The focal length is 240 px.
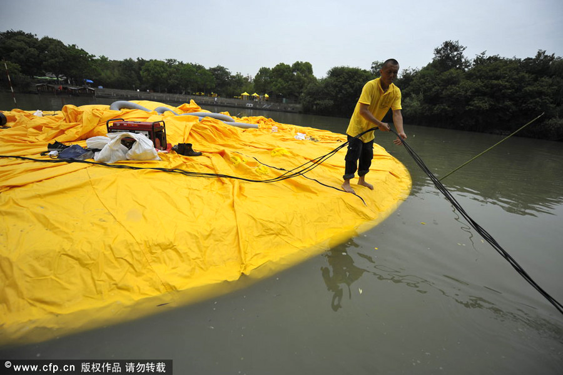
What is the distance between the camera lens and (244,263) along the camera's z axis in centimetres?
208

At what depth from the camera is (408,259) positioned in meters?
2.42

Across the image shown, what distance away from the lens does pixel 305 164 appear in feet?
12.7

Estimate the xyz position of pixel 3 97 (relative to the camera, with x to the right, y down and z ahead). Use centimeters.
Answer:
(-2157, -694, 1892)

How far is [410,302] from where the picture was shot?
1.91m

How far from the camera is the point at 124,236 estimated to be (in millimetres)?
1924

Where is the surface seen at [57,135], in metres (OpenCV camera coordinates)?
(-3.78, -0.87, 4.11)

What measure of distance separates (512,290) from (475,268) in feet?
0.98

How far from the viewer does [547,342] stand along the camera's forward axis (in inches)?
63.9

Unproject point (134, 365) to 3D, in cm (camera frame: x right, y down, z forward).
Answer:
(-84, 102, 139)

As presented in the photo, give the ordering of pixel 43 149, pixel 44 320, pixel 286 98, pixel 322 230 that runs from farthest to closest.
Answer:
pixel 286 98
pixel 43 149
pixel 322 230
pixel 44 320

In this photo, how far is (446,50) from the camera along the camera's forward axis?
1298 inches

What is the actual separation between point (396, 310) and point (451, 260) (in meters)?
1.05

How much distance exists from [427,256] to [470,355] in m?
1.05

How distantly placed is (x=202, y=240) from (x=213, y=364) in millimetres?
939

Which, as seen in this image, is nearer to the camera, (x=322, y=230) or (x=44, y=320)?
(x=44, y=320)

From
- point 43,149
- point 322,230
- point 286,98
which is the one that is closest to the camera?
point 322,230

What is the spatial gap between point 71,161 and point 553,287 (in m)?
5.10

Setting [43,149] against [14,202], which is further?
[43,149]

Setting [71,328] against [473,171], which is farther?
[473,171]

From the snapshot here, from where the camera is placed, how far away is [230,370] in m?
1.37

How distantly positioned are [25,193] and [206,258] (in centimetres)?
171

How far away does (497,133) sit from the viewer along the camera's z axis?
21.2 metres
